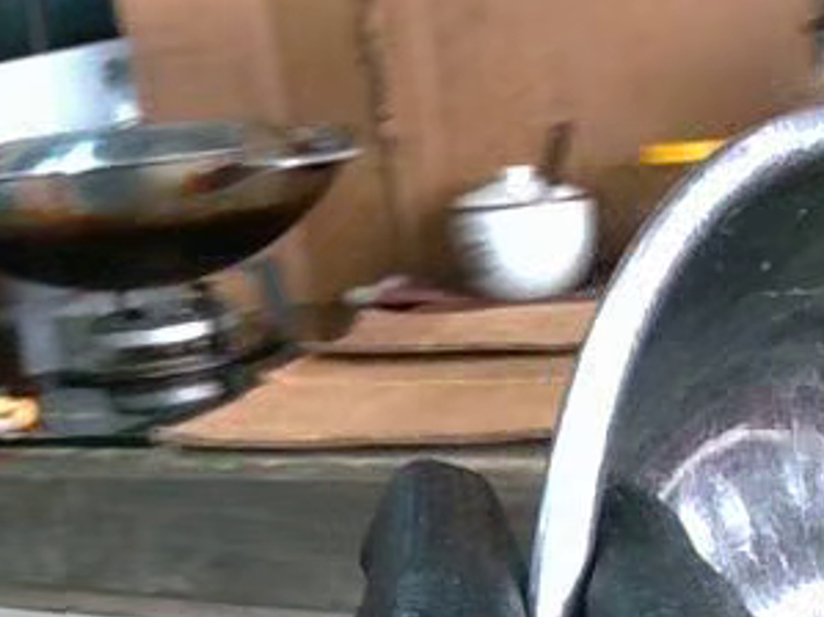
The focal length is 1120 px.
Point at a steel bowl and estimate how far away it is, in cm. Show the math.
Pixel: (158, 174)
Edge pixels: (119, 126), (132, 288)
Size in the image = √((132 − 119)² + (288 − 126)²) = 163 px
Real size ≈ 11.8 cm
Depth = focal length × real size / size in the image = 1120 × 11.8 / 163 = 81.1 cm
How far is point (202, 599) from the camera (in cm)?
61.1
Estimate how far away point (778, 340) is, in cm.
14.5
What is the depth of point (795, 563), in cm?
15.1
